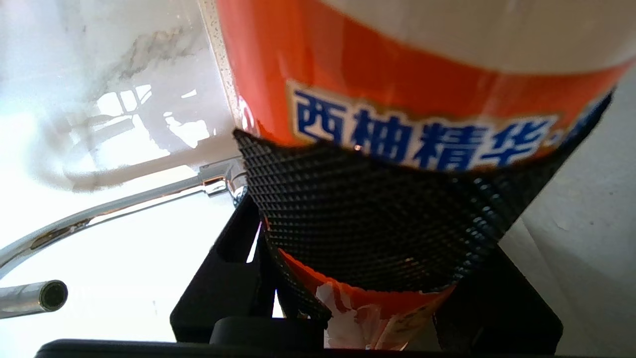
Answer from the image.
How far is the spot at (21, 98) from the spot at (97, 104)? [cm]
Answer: Approximately 7.5 cm.
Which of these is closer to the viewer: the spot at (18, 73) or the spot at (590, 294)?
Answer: The spot at (590, 294) is the nearer one.
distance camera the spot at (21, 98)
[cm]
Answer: 37.7 cm.
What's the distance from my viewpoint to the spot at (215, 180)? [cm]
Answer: Around 43.0 cm.
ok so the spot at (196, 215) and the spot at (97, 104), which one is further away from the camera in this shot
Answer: The spot at (196, 215), it's more distant.
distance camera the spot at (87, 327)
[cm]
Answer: I'd estimate 54.6 cm.
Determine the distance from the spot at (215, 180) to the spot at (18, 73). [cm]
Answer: About 24.6 cm.
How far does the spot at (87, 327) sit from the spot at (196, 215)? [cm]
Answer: roughly 27.6 cm
